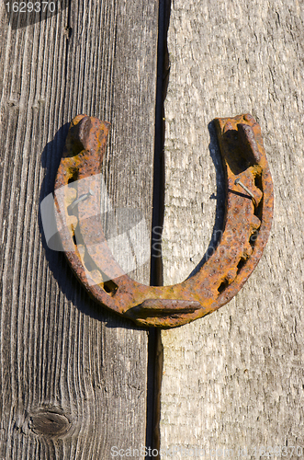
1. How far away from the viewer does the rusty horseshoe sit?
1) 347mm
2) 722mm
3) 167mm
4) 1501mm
1
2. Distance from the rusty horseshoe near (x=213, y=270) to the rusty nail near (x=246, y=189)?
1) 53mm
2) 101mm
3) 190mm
1
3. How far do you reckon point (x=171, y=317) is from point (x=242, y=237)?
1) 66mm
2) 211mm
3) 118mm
1
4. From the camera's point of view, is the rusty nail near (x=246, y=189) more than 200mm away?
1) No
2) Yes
2
